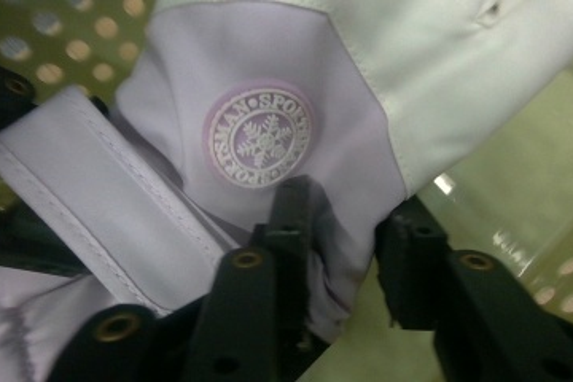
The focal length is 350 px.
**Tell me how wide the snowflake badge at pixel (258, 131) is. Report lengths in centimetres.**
2.5 cm.

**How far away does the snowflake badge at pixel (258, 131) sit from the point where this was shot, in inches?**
3.3 in.

